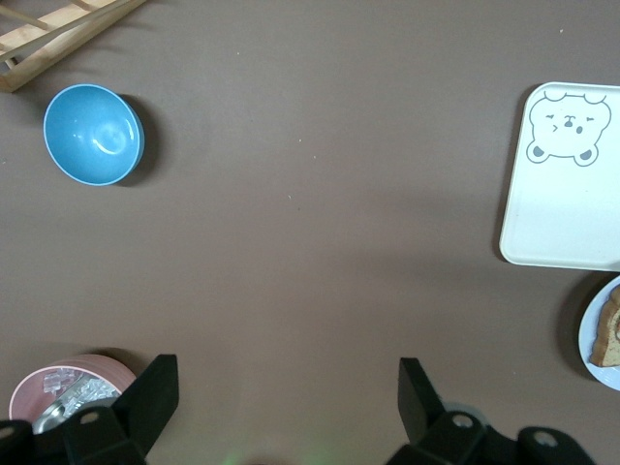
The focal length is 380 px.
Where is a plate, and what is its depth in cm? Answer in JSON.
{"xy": [563, 205], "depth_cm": 56.6}
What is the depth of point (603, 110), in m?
0.535
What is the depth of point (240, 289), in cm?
61.2
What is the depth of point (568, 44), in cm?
52.0
